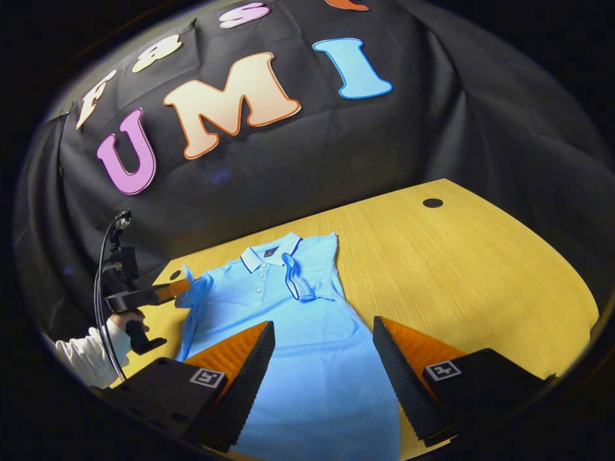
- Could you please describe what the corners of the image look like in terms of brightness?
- Very dark, nearly black
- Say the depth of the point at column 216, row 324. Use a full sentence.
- The camera is separated from the point at column 216, row 324 by 0.338 m.
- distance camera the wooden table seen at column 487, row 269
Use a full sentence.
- The distance from the camera to the wooden table seen at column 487, row 269 is 0.238 m.
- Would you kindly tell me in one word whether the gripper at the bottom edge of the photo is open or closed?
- Open
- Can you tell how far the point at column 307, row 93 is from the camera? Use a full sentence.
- From where the picture was taken, the point at column 307, row 93 is about 0.456 m away.
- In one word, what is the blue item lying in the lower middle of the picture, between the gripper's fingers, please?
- Shirt
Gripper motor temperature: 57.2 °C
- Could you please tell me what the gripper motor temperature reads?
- The gripper motor temperature reads 57.2 °C.
